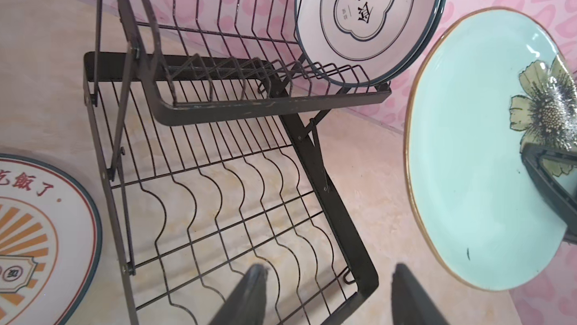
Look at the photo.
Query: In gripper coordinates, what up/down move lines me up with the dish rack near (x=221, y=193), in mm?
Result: Down 181 mm.
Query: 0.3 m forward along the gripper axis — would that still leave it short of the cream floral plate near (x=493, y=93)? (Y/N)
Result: N.
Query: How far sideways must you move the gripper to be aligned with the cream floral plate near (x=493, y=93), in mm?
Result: Right 135 mm.
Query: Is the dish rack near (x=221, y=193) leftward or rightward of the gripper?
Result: Left.
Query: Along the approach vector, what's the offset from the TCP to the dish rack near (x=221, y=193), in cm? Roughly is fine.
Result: 25 cm.
